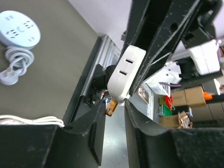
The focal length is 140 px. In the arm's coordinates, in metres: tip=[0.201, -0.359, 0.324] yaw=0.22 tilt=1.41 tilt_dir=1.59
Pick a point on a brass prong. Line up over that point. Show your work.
Brass prong: at (111, 107)
Going straight down, the gripper lands at: (18, 126)
Error right in the image ~ -0.011 m, after correcting for the viewing angle (in raw pixels, the point is right of the landing spot)
Error up in the image ~ -0.010 m, after correcting for the viewing angle (in raw pixels, the point is above the landing spot)
Image right, in the arm's axes = (cos(yaw), sin(yaw)) = (cos(0.22), sin(0.22)) = (0.976, 0.218)
Image up, in the arm's axes = (-sin(yaw), cos(yaw)) = (-0.218, 0.976)
Move = error right * image right + error up * image up = -0.011 * (0.976, 0.218) + (-0.010) * (-0.218, 0.976) = (-0.009, -0.012) m
Goal = tip + move = (0.201, -0.359) + (-0.009, -0.012) = (0.192, -0.371) m
Distance to move = sqrt((-0.009)**2 + (-0.012)**2) = 0.015 m
Lined up to begin with (within 0.02 m)? 0.015 < 0.02, so yes
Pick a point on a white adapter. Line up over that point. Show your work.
White adapter: at (124, 75)
Going straight down, the gripper lands at: (18, 126)
Error right in the image ~ -0.022 m, after correcting for the viewing angle (in raw pixels, the point is right of the landing spot)
Error up in the image ~ 0.013 m
Image right, in the arm's axes = (cos(yaw), sin(yaw)) = (cos(0.22), sin(0.22)) = (0.976, 0.218)
Image up, in the arm's axes = (-sin(yaw), cos(yaw)) = (-0.218, 0.976)
Move = error right * image right + error up * image up = -0.022 * (0.976, 0.218) + 0.013 * (-0.218, 0.976) = (-0.024, 0.008) m
Goal = tip + move = (0.201, -0.359) + (-0.024, 0.008) = (0.177, -0.351) m
Distance to move = sqrt((-0.024)**2 + 0.008**2) = 0.025 m
Lined up to begin with (within 0.02 m)? 0.025 >= 0.02, so no
